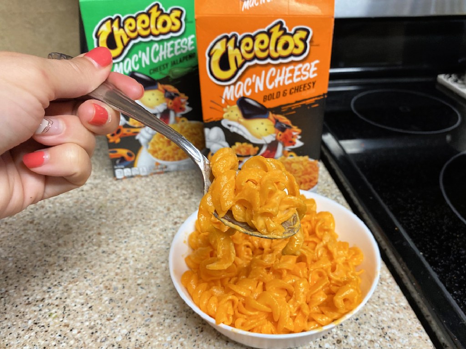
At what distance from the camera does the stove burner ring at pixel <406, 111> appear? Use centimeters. 79.1 cm
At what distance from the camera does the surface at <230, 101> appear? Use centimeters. 57.8 cm
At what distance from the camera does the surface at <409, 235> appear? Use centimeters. 56.4 cm
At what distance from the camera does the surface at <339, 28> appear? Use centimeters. 76.9 cm
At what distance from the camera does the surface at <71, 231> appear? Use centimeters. 60.7 cm
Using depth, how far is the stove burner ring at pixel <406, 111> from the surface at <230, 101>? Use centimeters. 32.5 cm
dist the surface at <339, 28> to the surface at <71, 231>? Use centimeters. 44.1 cm
